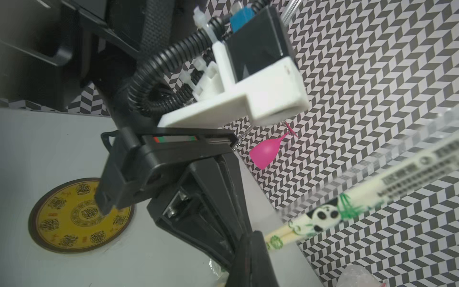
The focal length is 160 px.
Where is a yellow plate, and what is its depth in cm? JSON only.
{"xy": [69, 226], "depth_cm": 32.5}
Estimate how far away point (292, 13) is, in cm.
63.5
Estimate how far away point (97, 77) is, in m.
0.13
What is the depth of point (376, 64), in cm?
49.1
